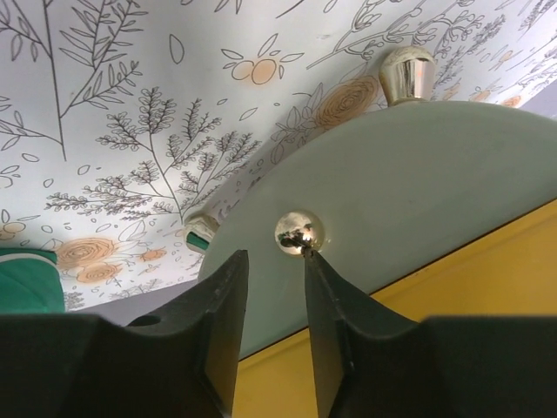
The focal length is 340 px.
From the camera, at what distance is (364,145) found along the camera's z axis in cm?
15.8

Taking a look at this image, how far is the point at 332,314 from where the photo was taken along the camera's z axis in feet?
0.26

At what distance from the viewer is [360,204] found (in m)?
0.15

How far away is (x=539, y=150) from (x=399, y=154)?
49 mm

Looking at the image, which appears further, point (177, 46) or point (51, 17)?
point (177, 46)

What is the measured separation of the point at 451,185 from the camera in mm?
135

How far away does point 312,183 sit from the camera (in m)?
0.17

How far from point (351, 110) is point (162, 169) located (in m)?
0.11

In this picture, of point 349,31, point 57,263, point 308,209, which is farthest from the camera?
point 57,263

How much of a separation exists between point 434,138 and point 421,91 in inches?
1.38

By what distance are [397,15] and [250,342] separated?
6.63 inches

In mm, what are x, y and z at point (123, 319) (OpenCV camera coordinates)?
(-162, 111, 353)

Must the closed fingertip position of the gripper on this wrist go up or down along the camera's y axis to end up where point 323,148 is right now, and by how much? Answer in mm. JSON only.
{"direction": "up", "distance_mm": 51}

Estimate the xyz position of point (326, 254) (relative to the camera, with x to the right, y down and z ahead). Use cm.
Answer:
(2.3, 2.0, 16.2)

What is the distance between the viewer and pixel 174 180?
0.18 m

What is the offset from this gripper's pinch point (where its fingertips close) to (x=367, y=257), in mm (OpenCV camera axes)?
(40, 0, 1)

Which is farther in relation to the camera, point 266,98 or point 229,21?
point 266,98

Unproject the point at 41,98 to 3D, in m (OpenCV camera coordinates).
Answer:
(-0.077, -0.037, 0.110)

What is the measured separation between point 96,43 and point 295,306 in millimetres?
135

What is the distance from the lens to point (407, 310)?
132 mm

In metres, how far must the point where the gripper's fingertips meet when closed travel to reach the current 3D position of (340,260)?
0.03

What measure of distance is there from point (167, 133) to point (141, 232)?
0.306 ft

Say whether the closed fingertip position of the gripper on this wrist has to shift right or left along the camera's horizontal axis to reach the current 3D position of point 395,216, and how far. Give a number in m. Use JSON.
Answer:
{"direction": "right", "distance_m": 0.051}

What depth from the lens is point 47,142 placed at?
0.13m

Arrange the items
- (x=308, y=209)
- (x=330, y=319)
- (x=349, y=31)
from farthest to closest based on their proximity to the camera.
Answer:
1. (x=308, y=209)
2. (x=349, y=31)
3. (x=330, y=319)

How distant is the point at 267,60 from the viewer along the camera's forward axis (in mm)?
137

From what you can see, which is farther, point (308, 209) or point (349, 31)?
point (308, 209)
